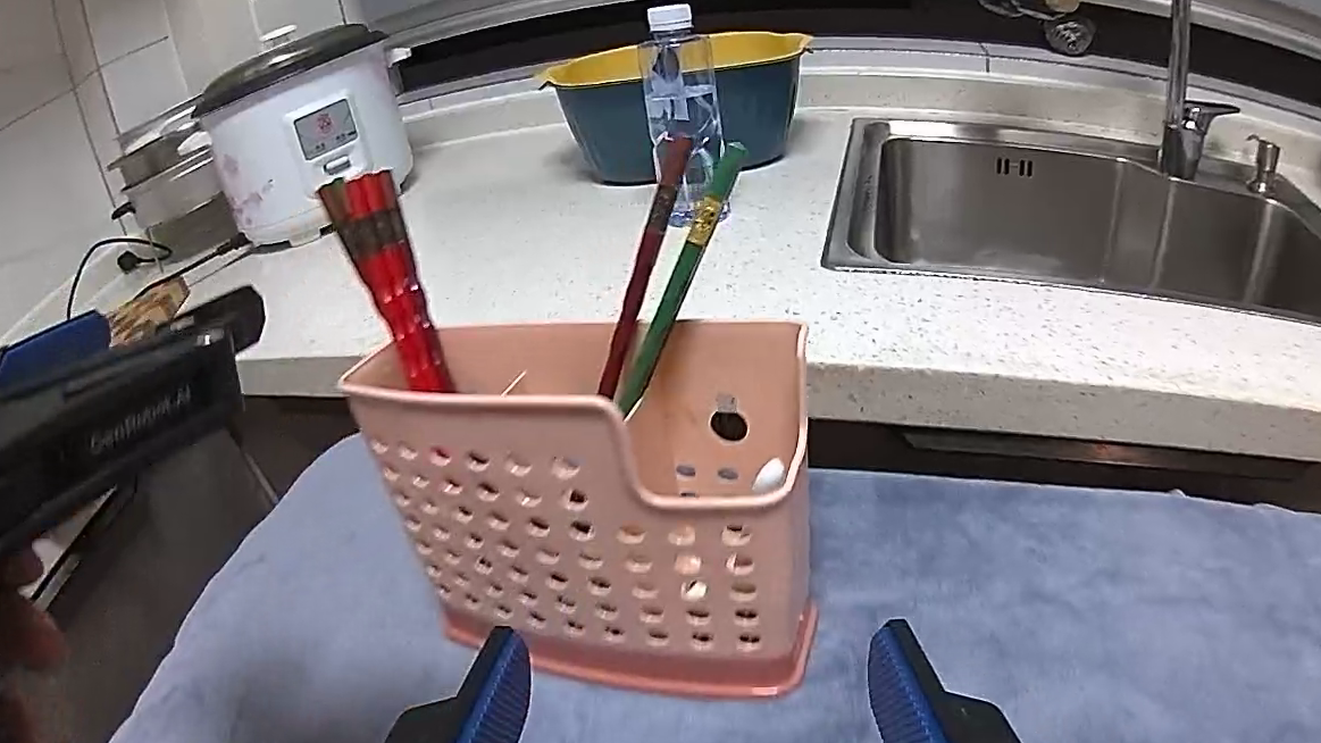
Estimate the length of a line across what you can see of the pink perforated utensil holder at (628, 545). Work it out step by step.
True size ~ 15.5 cm
Opposite edges: (575, 323), (581, 677)
Size in the image = sqrt((581 - 575)**2 + (677 - 323)**2) = 354 px
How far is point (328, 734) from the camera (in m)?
0.291
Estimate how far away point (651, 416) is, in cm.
27.9
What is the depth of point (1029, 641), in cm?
28.2
